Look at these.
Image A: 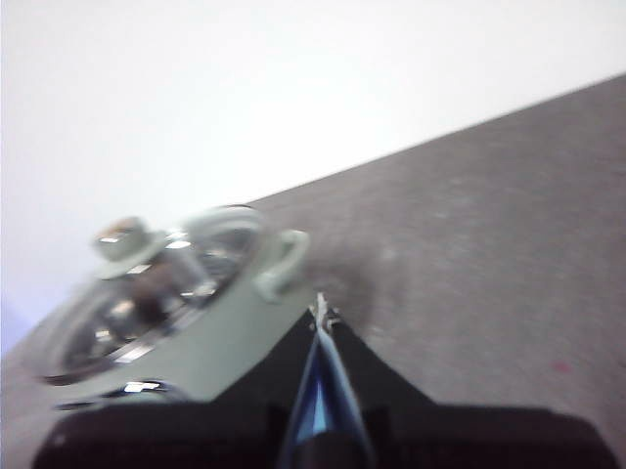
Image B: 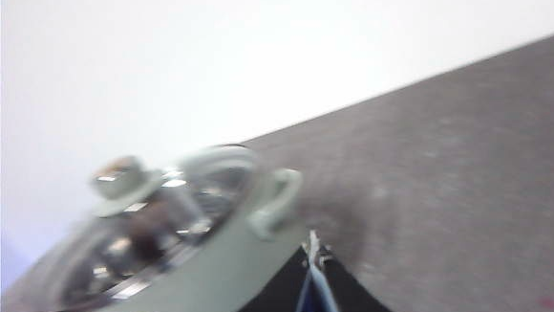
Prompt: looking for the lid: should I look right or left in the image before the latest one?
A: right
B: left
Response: B

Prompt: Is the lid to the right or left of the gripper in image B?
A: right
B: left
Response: B

